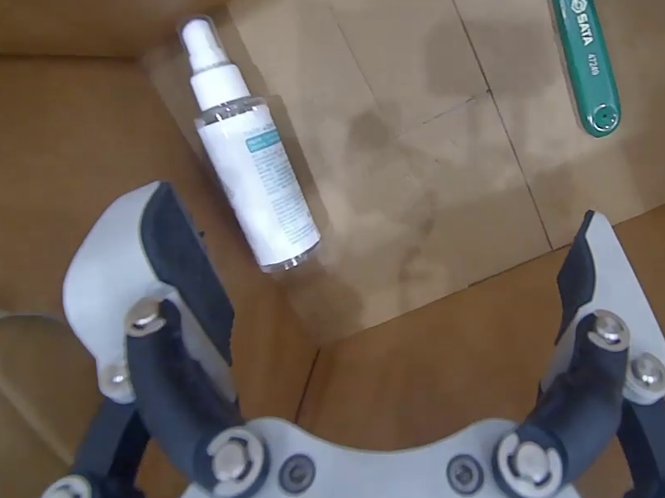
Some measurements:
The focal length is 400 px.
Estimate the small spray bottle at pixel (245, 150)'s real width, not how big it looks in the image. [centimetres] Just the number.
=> 3.9
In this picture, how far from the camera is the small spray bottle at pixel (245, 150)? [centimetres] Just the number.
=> 20.6
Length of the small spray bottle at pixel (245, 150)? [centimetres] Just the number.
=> 14.3
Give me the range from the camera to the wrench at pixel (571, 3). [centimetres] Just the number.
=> 20.2
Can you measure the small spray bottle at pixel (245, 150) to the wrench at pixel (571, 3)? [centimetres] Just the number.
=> 18.6
